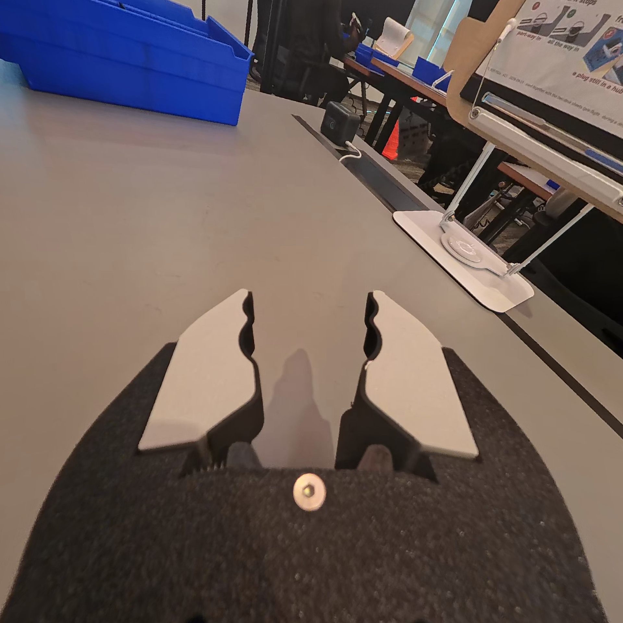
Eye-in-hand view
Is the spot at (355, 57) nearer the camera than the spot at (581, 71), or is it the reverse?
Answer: the spot at (581, 71)
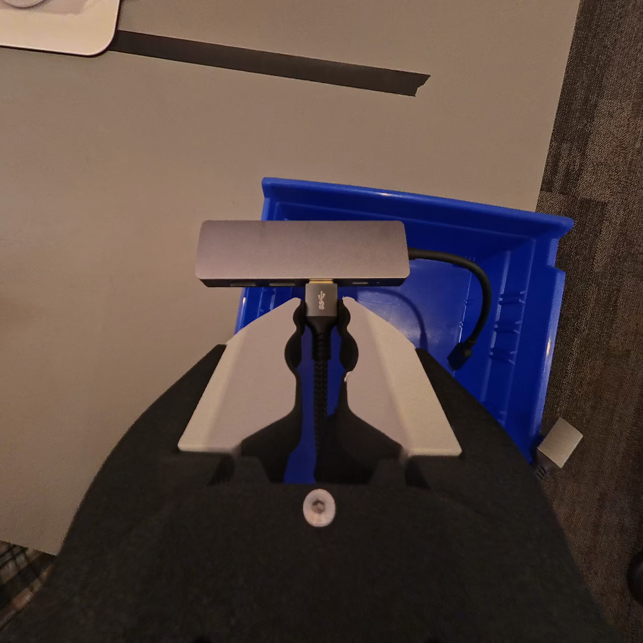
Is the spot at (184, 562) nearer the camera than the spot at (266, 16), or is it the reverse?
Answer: the spot at (184, 562)
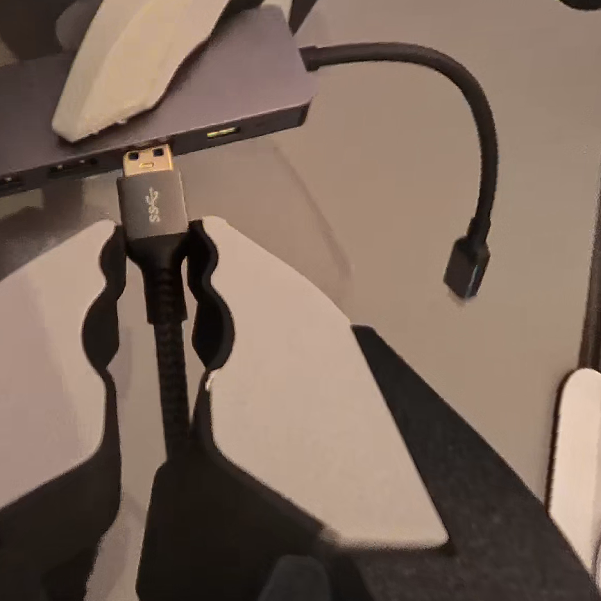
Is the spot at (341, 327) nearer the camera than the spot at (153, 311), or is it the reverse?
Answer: the spot at (341, 327)
